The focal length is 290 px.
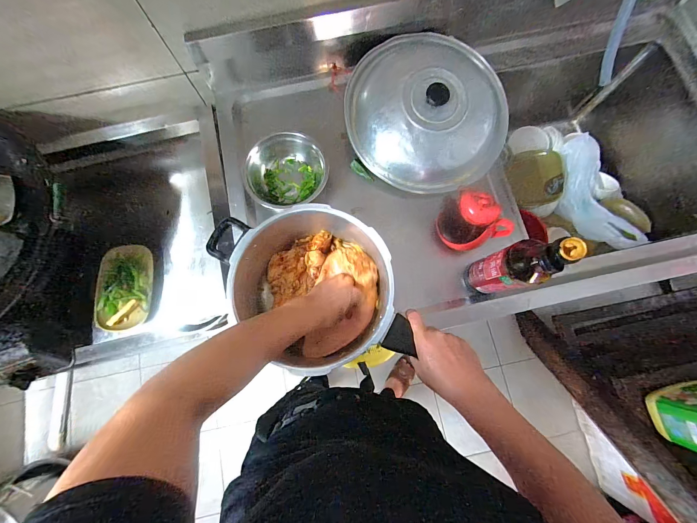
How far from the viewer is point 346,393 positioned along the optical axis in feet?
1.430

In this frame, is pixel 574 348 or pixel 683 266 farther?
pixel 574 348

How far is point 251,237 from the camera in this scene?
0.437 metres

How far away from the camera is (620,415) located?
2.924 feet

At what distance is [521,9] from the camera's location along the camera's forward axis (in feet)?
2.172

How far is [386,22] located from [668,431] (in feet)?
4.302

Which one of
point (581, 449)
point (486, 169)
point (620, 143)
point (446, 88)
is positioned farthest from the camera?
point (581, 449)

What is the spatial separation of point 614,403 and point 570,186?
0.684m

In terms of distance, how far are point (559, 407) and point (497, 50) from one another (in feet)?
4.489

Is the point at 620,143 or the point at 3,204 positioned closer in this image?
the point at 3,204

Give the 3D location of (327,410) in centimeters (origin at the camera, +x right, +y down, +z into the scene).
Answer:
(-3.0, 21.3, 41.9)

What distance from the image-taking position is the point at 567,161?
867mm

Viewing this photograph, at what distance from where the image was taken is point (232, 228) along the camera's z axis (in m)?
0.446

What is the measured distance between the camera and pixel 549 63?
71.7 centimetres

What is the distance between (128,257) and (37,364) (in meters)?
0.281

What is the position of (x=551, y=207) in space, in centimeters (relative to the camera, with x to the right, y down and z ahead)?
(57.5, -15.3, 83.4)

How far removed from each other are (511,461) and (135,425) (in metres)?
0.368

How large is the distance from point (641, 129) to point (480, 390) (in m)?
0.985

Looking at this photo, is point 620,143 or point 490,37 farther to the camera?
point 620,143

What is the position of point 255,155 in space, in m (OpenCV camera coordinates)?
(-0.184, -0.209, 0.581)

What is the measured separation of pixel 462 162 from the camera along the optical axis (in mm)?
588

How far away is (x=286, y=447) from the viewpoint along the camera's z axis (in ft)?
1.249

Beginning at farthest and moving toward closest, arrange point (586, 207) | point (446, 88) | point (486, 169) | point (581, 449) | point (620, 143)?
1. point (581, 449)
2. point (620, 143)
3. point (586, 207)
4. point (486, 169)
5. point (446, 88)
